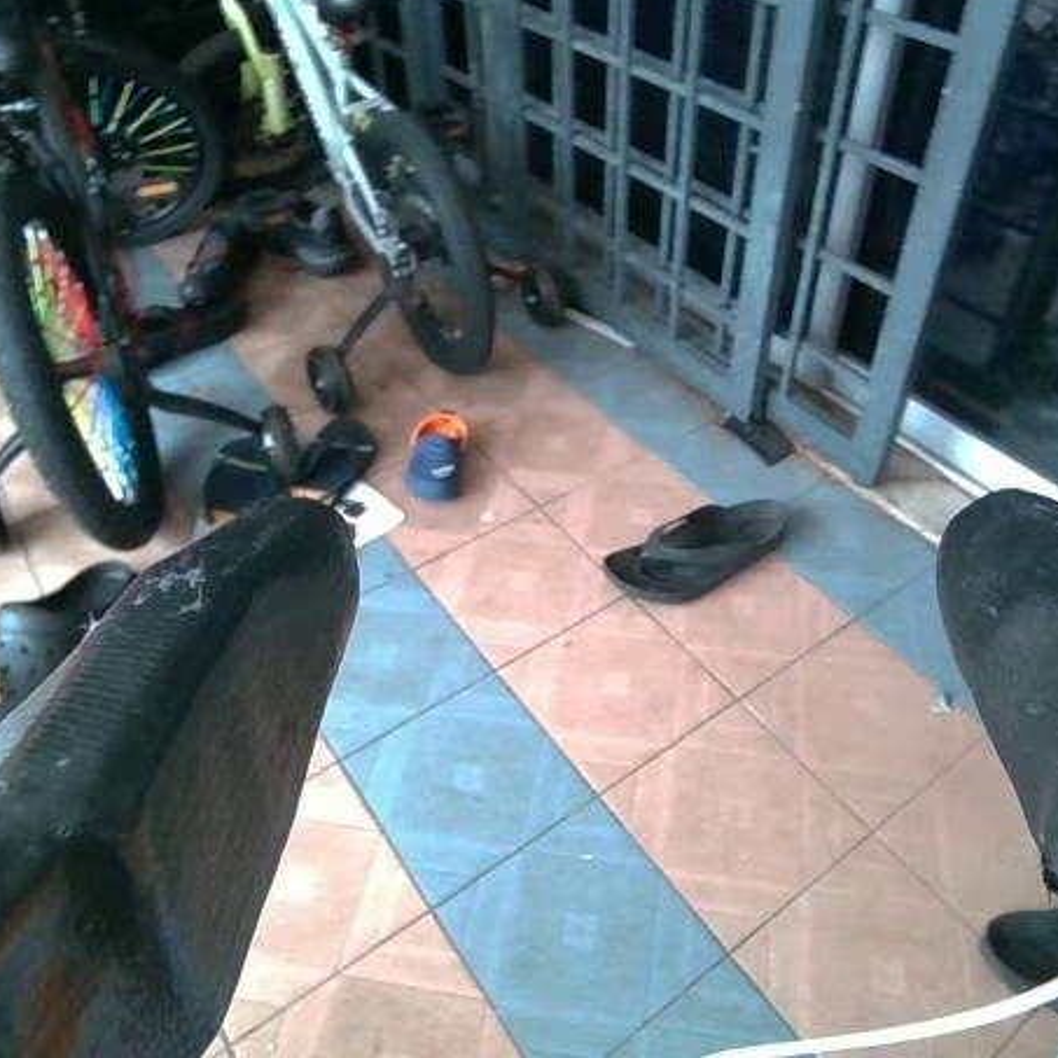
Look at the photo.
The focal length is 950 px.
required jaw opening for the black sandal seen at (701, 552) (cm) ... 9.9
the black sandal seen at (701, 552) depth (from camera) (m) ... 1.184
